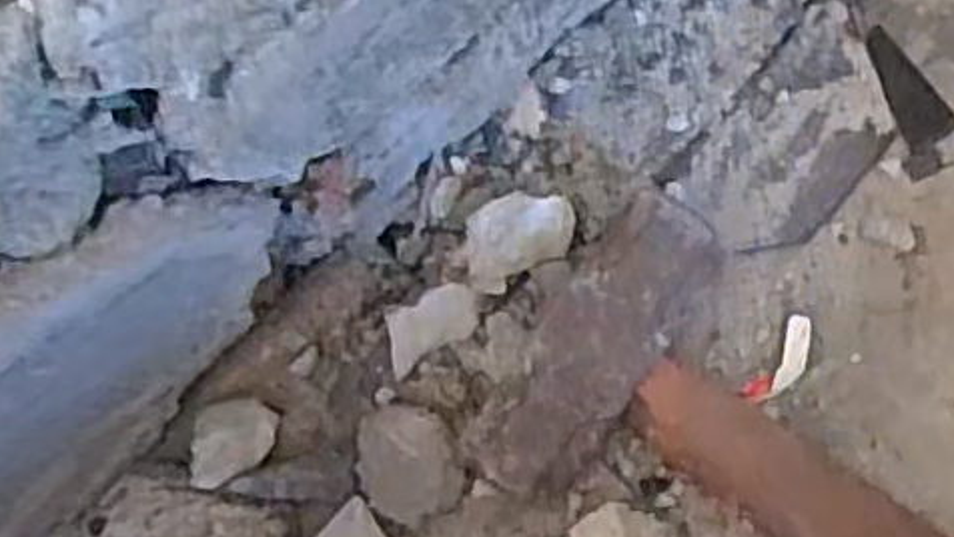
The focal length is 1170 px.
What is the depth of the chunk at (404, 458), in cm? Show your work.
Edge pixels: (411, 405), (411, 527)
Real span: about 3.8 cm
Span in pixels = 527 - 405 = 122 px
Depth = focal length * real span / span in pixels = 1170 * 3.8 / 122 = 36.4 cm
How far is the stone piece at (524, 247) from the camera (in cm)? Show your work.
Edge pixels: (464, 234), (575, 234)
Real span: about 3.5 cm
Span in pixels = 575 - 464 = 111 px
Depth = focal length * real span / span in pixels = 1170 * 3.5 / 111 = 36.9 cm
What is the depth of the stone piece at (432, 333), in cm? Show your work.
Edge pixels: (389, 353), (479, 298)
Real span: about 3.3 cm
Span in pixels = sqrt((479 - 389)^2 + (353 - 298)^2) = 105 px
Depth = focal length * real span / span in pixels = 1170 * 3.3 / 105 = 36.8 cm
